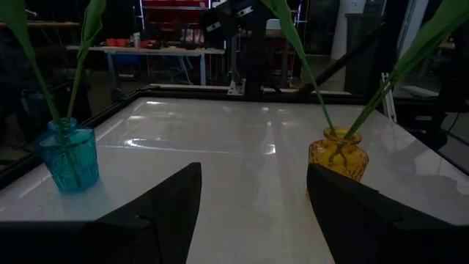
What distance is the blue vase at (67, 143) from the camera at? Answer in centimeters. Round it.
31 centimeters.

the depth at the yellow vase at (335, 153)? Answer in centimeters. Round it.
29 centimeters.

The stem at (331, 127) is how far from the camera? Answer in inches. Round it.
12 inches.

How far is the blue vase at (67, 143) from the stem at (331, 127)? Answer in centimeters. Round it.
35 centimeters.

